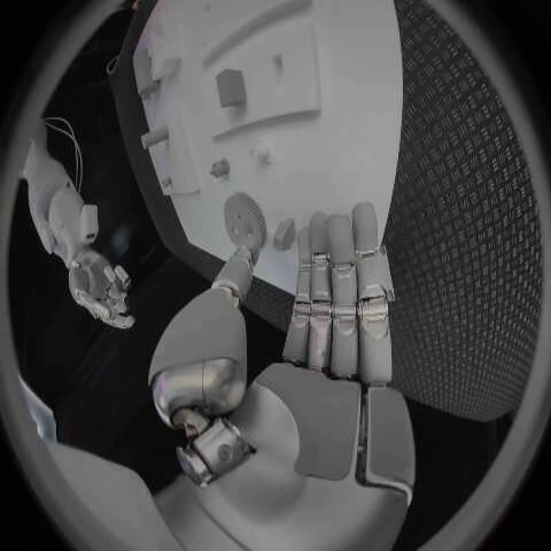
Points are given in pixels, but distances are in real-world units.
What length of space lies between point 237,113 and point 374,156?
11.0 cm

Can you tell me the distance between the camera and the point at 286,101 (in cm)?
7.9

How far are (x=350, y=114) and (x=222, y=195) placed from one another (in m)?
0.158

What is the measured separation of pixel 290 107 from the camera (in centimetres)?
8.0

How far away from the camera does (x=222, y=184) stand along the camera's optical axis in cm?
16.7

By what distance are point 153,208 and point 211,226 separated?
0.394m

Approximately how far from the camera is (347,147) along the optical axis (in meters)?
0.083

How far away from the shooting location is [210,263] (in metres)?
0.342

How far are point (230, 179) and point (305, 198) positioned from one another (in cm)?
9.1

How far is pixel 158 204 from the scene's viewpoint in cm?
36.1

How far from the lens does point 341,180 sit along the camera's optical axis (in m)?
0.098

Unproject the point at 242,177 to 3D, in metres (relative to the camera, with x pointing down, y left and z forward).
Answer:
(-0.080, 0.036, 0.145)

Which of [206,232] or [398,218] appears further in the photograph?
[206,232]

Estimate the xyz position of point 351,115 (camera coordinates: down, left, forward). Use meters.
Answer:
(-0.079, -0.046, 0.070)

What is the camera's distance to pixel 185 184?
0.630ft

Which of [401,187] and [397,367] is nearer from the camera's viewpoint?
[401,187]

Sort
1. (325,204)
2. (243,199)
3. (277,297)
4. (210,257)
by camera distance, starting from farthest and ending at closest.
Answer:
(210,257) → (277,297) → (243,199) → (325,204)

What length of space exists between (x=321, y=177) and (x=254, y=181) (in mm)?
68

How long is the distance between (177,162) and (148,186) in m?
0.310

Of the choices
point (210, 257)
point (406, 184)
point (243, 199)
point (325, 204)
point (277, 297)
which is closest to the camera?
point (406, 184)

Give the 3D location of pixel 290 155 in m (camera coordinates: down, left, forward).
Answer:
(-0.075, -0.010, 0.108)

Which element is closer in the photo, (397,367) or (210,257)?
(397,367)

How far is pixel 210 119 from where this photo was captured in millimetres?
120
